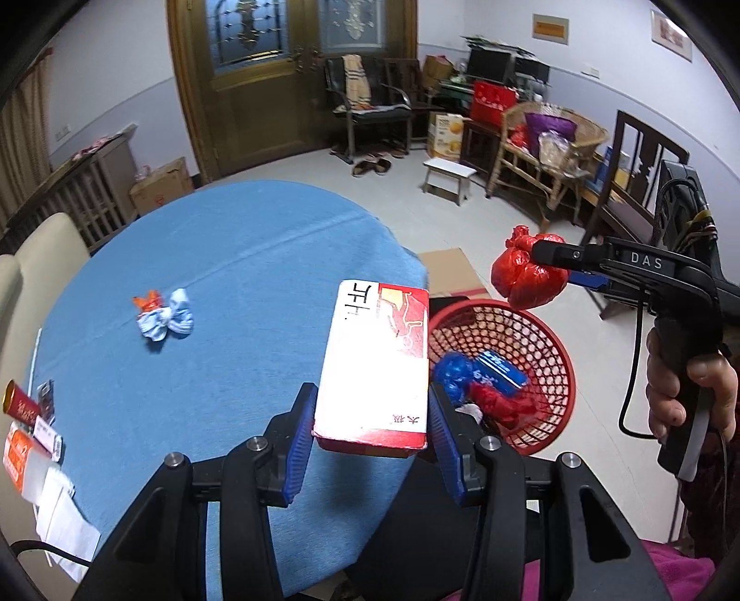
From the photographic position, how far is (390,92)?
201.1 centimetres

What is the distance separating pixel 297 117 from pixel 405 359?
2772 millimetres

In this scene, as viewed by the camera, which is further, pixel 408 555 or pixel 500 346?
pixel 500 346

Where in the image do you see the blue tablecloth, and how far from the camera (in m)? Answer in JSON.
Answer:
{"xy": [231, 259], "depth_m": 0.410}

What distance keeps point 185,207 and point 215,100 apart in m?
2.039

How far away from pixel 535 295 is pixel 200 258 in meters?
0.481

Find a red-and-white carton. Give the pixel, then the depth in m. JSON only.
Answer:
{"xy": [375, 365], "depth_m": 0.112}

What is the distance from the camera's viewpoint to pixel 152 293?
33.9 centimetres

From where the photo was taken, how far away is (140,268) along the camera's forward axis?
0.418 metres

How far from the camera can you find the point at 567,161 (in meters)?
1.082

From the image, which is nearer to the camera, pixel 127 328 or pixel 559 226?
pixel 127 328

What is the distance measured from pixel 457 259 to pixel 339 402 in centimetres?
62.0

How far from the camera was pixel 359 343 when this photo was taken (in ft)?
0.388

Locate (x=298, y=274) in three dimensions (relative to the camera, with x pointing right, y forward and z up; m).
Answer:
(-0.097, 0.379, 0.059)

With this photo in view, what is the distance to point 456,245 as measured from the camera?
1.389 metres

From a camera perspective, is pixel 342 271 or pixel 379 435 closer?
pixel 379 435

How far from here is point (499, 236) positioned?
1442mm

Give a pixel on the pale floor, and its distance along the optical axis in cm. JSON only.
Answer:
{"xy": [463, 222], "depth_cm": 152.0}

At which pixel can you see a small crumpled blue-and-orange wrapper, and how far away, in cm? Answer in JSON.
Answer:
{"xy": [163, 315], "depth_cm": 30.4}

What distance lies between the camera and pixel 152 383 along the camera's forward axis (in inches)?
10.85

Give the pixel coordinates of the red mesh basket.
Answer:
(551,352)

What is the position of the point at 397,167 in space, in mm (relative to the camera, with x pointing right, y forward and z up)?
(221, 2021, 1190)

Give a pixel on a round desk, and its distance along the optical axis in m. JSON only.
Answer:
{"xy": [259, 241], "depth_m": 0.435}
